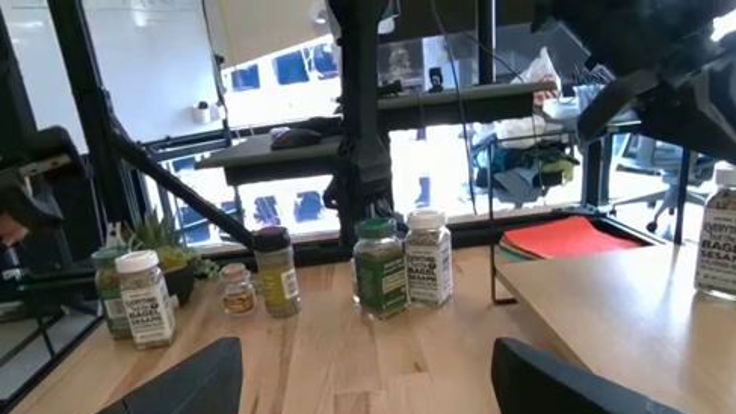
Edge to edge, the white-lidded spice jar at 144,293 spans 4.9 centimetres.
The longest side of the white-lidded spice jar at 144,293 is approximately 11.0 centimetres.
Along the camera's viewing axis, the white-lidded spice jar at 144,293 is 54.8 centimetres out.
